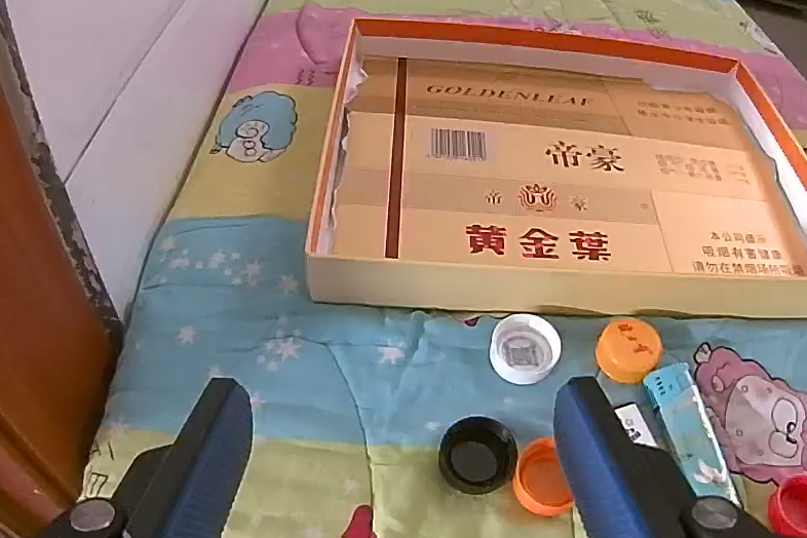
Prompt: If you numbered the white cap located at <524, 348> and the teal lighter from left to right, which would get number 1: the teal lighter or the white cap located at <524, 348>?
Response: the white cap

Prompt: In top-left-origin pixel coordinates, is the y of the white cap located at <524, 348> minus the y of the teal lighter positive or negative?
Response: negative

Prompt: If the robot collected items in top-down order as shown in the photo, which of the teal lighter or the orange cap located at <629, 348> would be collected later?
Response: the teal lighter

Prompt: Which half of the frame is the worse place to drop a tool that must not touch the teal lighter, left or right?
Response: right

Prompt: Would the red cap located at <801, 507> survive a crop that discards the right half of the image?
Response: no

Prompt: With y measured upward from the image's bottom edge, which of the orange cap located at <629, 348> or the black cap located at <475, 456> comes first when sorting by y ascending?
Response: the black cap

